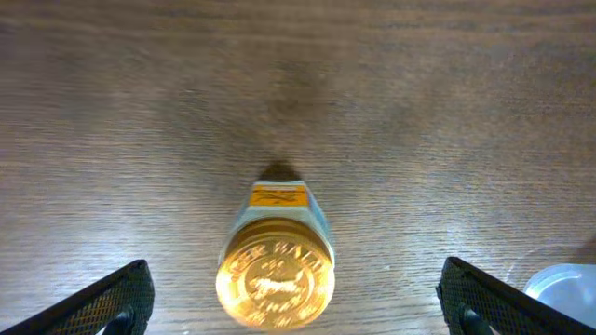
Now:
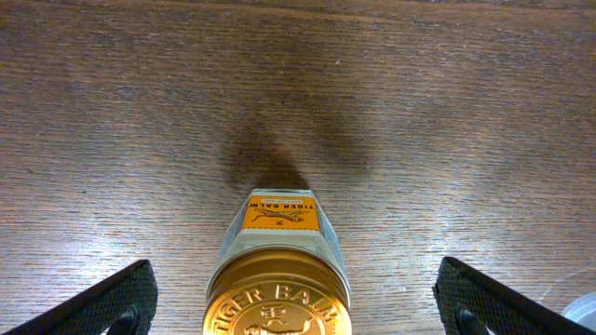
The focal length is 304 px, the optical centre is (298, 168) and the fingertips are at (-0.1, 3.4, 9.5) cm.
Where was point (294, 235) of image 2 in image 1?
[289, 210]
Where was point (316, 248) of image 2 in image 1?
[306, 220]
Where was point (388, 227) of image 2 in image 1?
[370, 212]
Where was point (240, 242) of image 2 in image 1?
[247, 215]
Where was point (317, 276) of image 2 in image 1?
[305, 235]
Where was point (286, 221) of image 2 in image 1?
[282, 201]
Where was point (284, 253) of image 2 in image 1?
[280, 220]
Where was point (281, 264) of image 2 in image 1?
[278, 227]
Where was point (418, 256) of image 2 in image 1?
[398, 237]
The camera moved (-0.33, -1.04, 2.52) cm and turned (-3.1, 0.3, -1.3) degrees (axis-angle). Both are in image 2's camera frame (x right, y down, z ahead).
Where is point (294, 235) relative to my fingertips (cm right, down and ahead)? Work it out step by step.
Same point in image 1: (289, 210)
Lens distortion: small
Corrected for the turn = (289, 210) rotated by (3.1, -0.3, 1.3) degrees = (287, 193)
Disparity in y = 193 − 235 = -42 px
Pixels from centre = 193 − 168 = 25 px
Depth = (focal length × move down − pixels from centre × move ahead) ÷ disparity = (304 × (-1.04) − 25 × 2.52) ÷ (-42) = (-316.16 − 63) ÷ (-42) = -379.16 ÷ (-42) = 9.0 cm
Right of the camera = (x − centre x) × depth ÷ focal length = (294 − 298) × 9.0 ÷ 304 = -0.1 cm
Down from the camera = (y − centre y) × depth ÷ focal length = (235 − 168) × 9.0 ÷ 304 = 2.0 cm
Offset = (right, down, depth) − fingertips = (-0.1, 2.0, 9.0) − (-0.1, 3.4, 9.5) = (0.0, -1.4, -0.5) cm
If I closed now, would that point be between the fingertips? maybe
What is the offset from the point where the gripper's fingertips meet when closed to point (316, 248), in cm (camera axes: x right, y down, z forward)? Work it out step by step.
Same point in image 1: (306, 220)
Lens distortion: small
Corrected for the turn = (306, 220) rotated by (3.1, -0.3, 1.3) degrees = (303, 203)
Disparity in y = 203 − 248 = -45 px
Pixels from centre = 203 − 168 = 35 px
Depth = (focal length × move down − pixels from centre × move ahead) ÷ disparity = (304 × (-1.04) − 35 × 2.52) ÷ (-45) = (-316.16 − 88.2) ÷ (-45) = -404.36 ÷ (-45) = 9.0 cm
Right of the camera = (x − centre x) × depth ÷ focal length = (316 − 298) × 9.0 ÷ 304 = 0.5 cm
Down from the camera = (y − centre y) × depth ÷ focal length = (248 − 168) × 9.0 ÷ 304 = 2.4 cm
Offset = (right, down, depth) − fingertips = (0.5, 2.4, 9.0) − (-0.1, 3.4, 9.5) = (0.6, -1.0, -0.5) cm
If I closed now, would that point be between the fingertips? maybe
